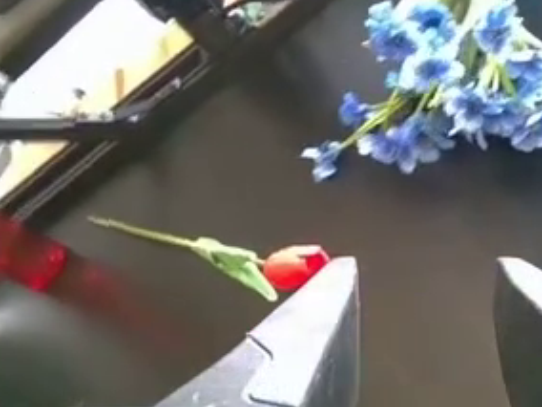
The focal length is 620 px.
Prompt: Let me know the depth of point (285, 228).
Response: I'd estimate 48.4 centimetres.

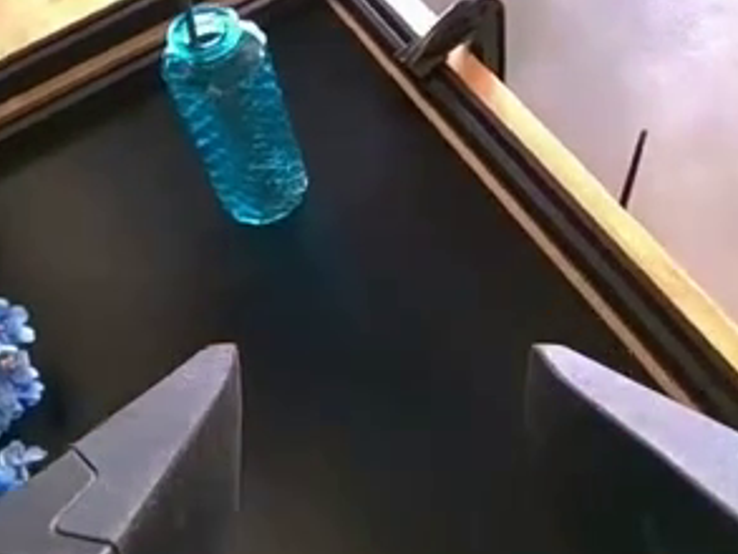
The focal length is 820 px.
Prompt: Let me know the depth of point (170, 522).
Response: I'd estimate 6.9 centimetres.

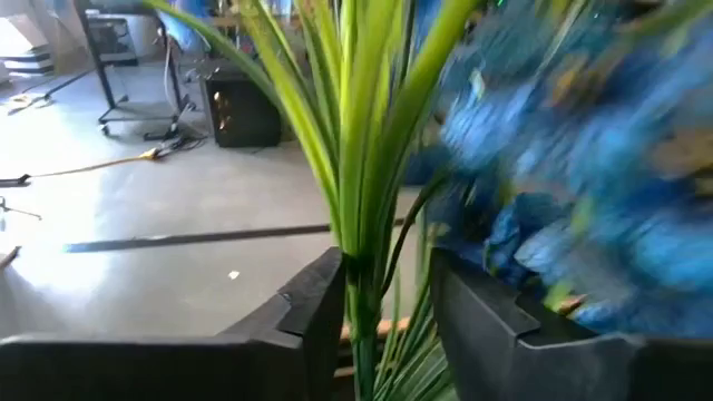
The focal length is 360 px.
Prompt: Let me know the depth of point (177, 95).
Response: I'd estimate 320.7 centimetres.

